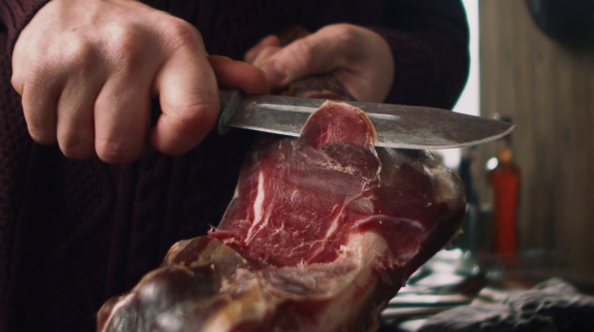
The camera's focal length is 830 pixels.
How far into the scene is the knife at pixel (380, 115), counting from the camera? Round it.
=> About 46 cm from the camera.
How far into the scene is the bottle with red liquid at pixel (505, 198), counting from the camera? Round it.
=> About 143 cm from the camera.
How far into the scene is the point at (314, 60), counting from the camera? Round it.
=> About 51 cm from the camera.
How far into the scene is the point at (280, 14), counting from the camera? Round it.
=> About 57 cm from the camera.
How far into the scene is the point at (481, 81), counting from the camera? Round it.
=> About 187 cm from the camera.
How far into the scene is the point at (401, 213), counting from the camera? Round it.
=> About 44 cm from the camera.
